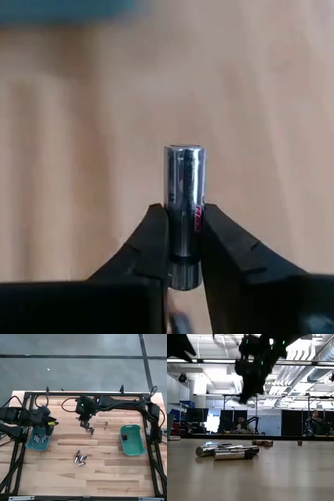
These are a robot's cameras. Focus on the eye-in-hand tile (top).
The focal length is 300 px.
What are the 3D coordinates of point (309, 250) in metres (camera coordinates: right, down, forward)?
(0.109, 0.064, 0.234)

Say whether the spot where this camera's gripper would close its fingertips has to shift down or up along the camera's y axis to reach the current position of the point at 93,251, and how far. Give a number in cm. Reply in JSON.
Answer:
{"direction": "down", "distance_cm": 5.1}

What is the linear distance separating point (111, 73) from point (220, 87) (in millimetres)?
101

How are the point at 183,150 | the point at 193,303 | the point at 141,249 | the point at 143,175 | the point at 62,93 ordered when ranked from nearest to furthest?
the point at 141,249 < the point at 183,150 < the point at 193,303 < the point at 143,175 < the point at 62,93

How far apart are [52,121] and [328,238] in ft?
0.831

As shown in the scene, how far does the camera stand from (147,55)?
0.281m

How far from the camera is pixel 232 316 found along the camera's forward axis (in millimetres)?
64

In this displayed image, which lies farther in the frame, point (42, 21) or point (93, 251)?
point (42, 21)

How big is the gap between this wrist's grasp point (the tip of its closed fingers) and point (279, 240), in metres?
0.156

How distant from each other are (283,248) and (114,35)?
24.3 centimetres

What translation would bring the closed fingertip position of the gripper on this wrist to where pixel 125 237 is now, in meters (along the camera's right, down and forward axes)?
(-0.040, 0.040, 0.136)

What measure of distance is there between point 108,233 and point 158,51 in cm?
17.2

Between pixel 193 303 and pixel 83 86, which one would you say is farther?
pixel 83 86

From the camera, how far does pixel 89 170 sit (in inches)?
10.25

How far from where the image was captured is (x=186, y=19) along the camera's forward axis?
0.287 metres

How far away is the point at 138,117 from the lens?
268 mm

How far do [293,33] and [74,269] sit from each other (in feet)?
0.926

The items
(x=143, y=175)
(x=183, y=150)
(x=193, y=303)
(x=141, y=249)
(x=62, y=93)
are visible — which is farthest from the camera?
(x=62, y=93)

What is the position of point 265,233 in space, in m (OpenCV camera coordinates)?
(0.077, 0.052, 0.239)

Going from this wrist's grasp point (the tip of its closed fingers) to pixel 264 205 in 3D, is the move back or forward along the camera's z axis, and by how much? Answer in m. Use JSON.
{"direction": "forward", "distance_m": 0.134}

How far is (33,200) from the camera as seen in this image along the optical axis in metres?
0.257

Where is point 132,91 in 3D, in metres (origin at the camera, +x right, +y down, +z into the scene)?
(-0.032, -0.069, 0.274)

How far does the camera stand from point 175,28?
286 millimetres

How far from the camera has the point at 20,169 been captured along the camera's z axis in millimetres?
265

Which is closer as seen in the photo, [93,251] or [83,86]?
[93,251]

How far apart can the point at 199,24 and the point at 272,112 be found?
0.110m

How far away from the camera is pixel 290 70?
268mm
